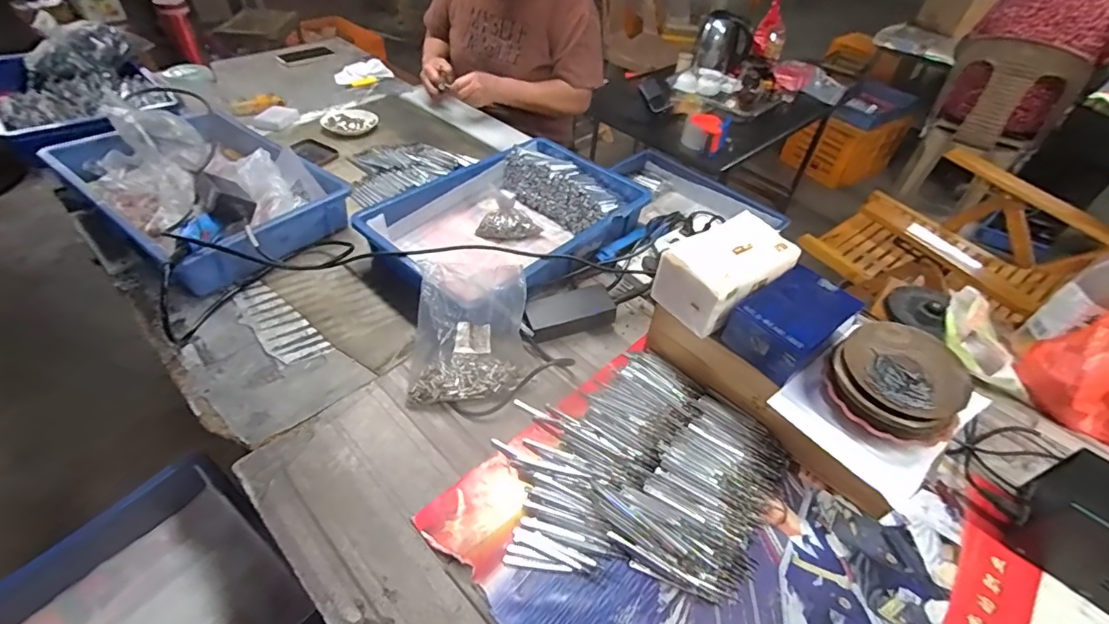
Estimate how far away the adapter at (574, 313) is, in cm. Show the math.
Edge pixels: (522, 327), (615, 304)
Physical size ≈ 14.1 cm
Apparent size = √((615 − 522)² + (327 − 304)²) = 96 px
Focal length ≈ 500 px
Depth = focal length × physical size / apparent size = 500 × 14.1 / 96 = 73.4 cm
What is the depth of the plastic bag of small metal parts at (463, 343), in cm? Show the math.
Edge pixels: (468, 264), (468, 401)
Physical size ≈ 17.7 cm
Apparent size = 401 − 264 = 137 px
Depth = focal length × physical size / apparent size = 500 × 17.7 / 137 = 64.6 cm
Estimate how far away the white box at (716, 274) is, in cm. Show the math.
Edge pixels: (665, 310), (769, 225)
Physical size ≈ 17.0 cm
Apparent size = √((769 − 665)² + (310 − 225)²) = 134 px
Depth = focal length × physical size / apparent size = 500 × 17.0 / 134 = 63.4 cm
